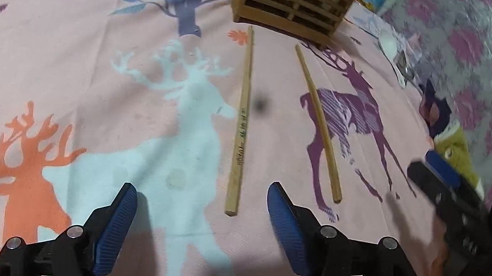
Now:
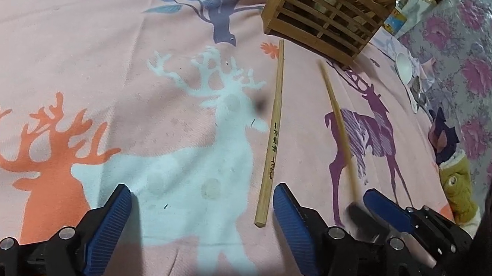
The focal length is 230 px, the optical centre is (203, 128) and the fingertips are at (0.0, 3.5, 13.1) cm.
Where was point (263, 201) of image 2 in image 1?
[232, 188]
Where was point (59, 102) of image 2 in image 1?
[30, 110]
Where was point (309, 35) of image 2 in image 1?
[280, 18]
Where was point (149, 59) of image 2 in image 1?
[113, 59]
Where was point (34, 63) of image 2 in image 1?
[7, 76]
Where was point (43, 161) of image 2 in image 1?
[17, 167]
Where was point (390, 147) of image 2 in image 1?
[376, 123]
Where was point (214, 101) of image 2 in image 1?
[178, 92]
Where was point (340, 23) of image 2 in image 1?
[311, 3]
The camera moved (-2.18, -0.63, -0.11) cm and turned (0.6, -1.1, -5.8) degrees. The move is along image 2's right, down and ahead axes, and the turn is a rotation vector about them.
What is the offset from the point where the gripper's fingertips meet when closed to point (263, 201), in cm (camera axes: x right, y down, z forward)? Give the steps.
Match in image 1: (232, 188)
Lens distortion: too large to triangulate
Depth by eye ≈ 14.2 cm
Right of the camera ≈ 4.0 cm
Down from the camera ≈ 4.8 cm
From the fingertips = (right, down, depth) - fingertips = (4.0, 4.8, 14.2) - (0.0, 3.5, 13.1) = (4.0, 1.3, 1.1) cm
Between the fingers? maybe
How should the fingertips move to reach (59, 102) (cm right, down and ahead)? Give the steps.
Match in image 1: (30, 110)
Lens distortion: too large to triangulate
Depth by eye ≈ 13.6 cm
Right of the camera ≈ -9.9 cm
Down from the camera ≈ -1.8 cm
From the fingertips = (right, down, depth) - fingertips = (-9.9, -1.8, 13.6) - (0.0, 3.5, 13.1) = (-9.9, -5.3, 0.5) cm
Between the fingers? no
